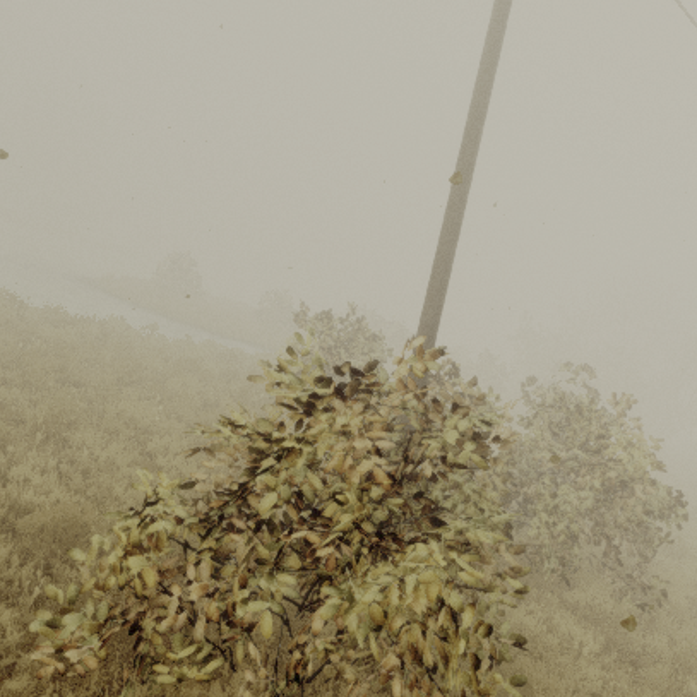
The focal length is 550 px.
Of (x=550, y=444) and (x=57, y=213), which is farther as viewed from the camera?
(x=57, y=213)

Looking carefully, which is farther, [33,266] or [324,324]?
[33,266]

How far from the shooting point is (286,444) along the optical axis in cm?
282

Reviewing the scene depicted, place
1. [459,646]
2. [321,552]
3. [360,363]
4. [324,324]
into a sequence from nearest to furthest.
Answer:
[459,646] < [321,552] < [360,363] < [324,324]

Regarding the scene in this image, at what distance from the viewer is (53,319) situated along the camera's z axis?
14.6 metres

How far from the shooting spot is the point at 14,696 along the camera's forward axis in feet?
11.1

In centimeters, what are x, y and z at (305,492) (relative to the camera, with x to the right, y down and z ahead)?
(-23, 81, 303)

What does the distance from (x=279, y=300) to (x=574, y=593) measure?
25439 mm

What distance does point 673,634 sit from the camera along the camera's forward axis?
689cm

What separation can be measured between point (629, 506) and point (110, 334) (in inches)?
490

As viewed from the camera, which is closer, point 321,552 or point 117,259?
point 321,552

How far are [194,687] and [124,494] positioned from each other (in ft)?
11.1

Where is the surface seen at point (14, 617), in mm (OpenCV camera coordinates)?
(-2386, 1940, 3942)

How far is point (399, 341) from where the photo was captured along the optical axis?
1283 inches

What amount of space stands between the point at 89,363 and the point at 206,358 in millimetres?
5361

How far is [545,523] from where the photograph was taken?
7.17 meters

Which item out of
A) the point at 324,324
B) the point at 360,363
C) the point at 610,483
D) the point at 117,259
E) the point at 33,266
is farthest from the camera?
the point at 117,259

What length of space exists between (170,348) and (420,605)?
1347cm

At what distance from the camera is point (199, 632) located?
3.17 metres
